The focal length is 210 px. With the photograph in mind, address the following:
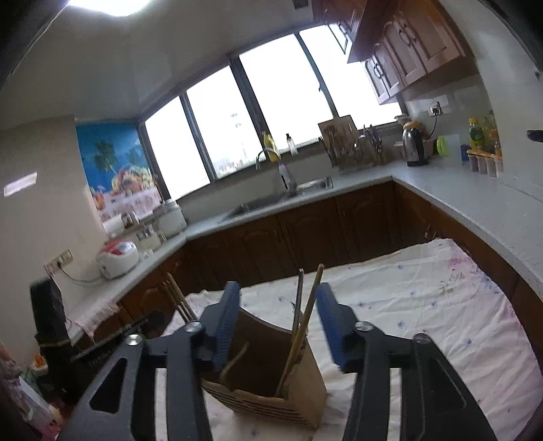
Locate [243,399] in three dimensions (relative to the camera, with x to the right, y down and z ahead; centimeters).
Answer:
(-3.4, 17.3, 16.3)

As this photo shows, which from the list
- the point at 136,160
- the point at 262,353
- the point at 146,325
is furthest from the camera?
the point at 136,160

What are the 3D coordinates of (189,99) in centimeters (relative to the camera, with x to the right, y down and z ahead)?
(-89.6, -136.7, 171.6)

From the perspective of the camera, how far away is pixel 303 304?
415 mm

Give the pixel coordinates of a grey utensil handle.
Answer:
[298,295]

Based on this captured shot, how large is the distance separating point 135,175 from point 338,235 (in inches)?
78.64

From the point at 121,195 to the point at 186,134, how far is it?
2.964 feet

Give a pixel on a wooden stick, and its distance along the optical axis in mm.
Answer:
(304, 322), 159 mm

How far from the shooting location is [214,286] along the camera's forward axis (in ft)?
4.971

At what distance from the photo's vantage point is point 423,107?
3.724 feet

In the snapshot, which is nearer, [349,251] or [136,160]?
[349,251]

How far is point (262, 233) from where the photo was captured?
4.218 feet

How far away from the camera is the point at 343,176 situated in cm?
137.4

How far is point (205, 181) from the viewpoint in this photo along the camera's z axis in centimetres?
202.0

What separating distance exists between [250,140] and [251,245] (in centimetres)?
105.7

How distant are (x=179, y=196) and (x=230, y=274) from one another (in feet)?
3.970

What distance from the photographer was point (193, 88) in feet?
5.463

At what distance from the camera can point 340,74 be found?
1.461 metres

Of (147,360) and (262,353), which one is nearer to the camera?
(147,360)
